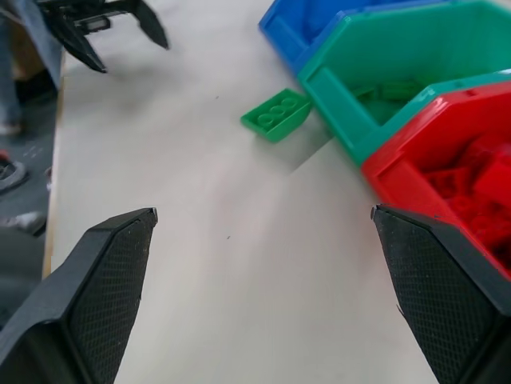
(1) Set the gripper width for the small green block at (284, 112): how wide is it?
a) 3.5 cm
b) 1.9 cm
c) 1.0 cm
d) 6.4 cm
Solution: a
